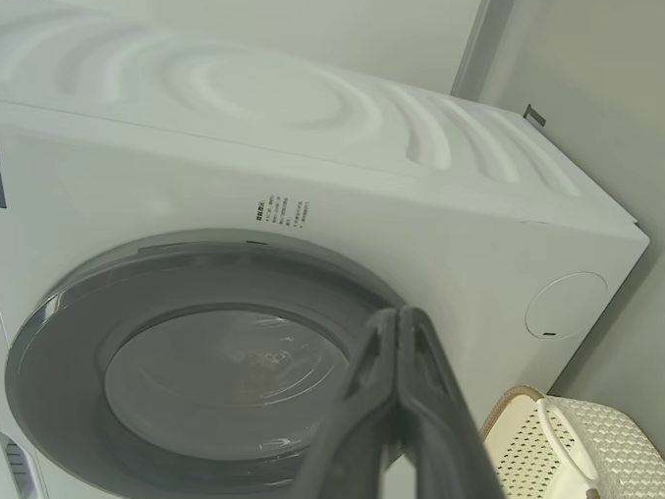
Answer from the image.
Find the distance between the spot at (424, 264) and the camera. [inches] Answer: 18.2 in
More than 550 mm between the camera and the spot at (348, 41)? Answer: Yes
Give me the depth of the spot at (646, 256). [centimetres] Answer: 49.4 cm
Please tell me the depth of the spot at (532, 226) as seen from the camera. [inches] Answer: 17.7 in
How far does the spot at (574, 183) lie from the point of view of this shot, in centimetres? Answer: 53.0 cm
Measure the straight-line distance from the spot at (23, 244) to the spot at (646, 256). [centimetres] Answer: 60.0 cm
